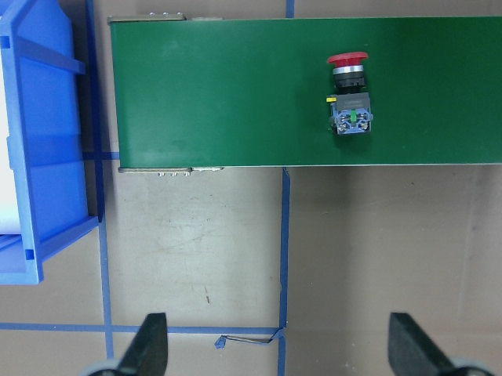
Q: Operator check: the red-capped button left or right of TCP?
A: Pretty sure it's right.
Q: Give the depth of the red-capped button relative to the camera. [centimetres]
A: Close to 36 centimeters.
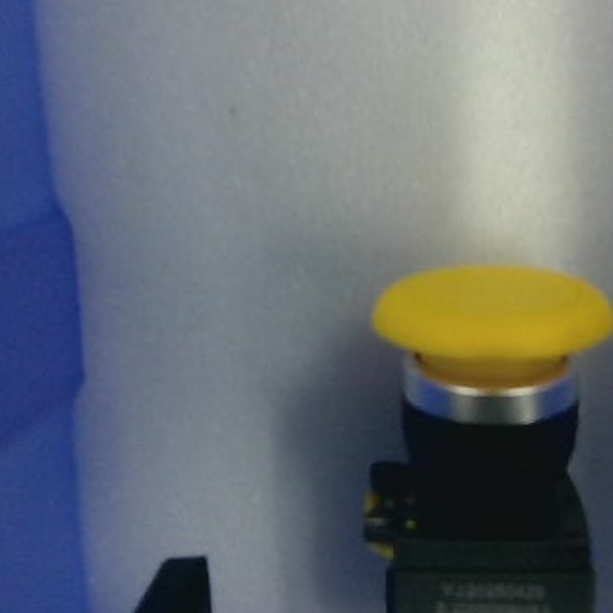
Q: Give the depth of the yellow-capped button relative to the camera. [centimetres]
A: Close to 14 centimeters.
